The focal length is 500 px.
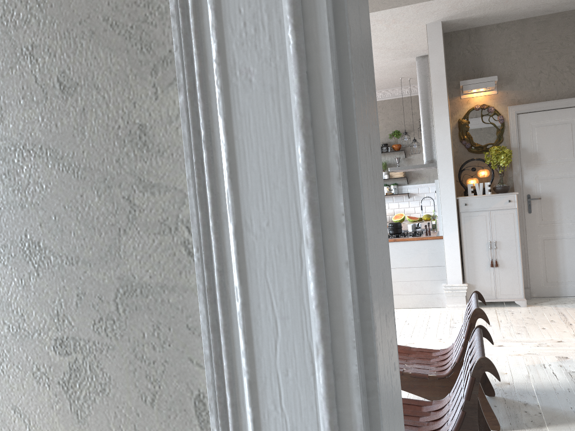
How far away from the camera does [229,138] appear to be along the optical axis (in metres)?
0.59

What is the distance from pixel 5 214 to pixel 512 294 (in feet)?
18.7

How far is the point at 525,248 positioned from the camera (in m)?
5.90

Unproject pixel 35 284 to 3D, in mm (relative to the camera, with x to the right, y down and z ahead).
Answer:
(-398, 100, 724)

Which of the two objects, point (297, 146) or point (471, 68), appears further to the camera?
point (471, 68)

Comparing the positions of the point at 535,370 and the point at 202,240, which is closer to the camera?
the point at 202,240

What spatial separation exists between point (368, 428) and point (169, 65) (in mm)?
512

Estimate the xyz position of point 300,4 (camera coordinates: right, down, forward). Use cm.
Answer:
(-1, -24, 56)

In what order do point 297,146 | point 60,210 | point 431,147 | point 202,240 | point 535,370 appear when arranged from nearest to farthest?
point 297,146 → point 202,240 → point 60,210 → point 535,370 → point 431,147

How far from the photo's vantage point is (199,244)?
0.61m

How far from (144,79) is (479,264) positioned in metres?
5.57

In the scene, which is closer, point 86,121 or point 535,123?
point 86,121

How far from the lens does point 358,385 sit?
570mm

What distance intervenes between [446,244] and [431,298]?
2.22ft

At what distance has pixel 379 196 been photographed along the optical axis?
693 millimetres

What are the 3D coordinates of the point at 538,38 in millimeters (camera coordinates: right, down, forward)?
(2664, -2059, 5779)

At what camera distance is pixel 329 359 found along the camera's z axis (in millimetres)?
572

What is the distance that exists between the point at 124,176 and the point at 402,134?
890cm

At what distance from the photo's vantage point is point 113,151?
67cm

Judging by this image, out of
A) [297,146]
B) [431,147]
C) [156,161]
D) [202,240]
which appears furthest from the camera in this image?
[431,147]

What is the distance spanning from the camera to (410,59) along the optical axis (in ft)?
23.5

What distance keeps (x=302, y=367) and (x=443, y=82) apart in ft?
18.3

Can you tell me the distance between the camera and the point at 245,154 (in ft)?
1.94
